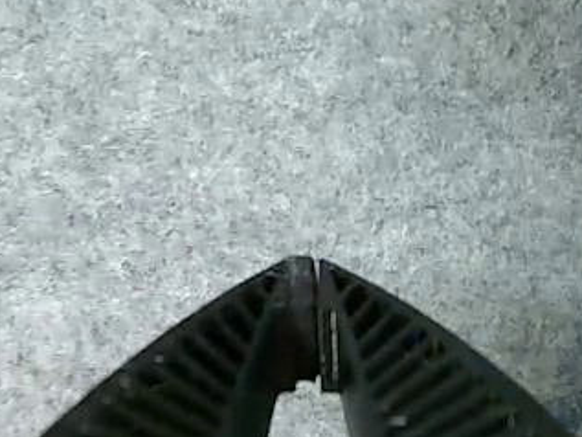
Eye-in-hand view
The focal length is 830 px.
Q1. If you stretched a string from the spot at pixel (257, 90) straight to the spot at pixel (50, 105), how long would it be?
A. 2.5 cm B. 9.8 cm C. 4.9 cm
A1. C. 4.9 cm

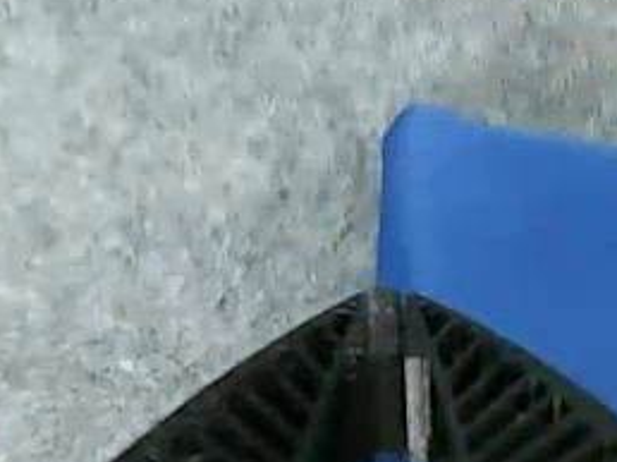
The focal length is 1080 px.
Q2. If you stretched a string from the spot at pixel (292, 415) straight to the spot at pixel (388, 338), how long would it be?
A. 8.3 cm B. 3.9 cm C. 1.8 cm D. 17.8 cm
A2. C. 1.8 cm

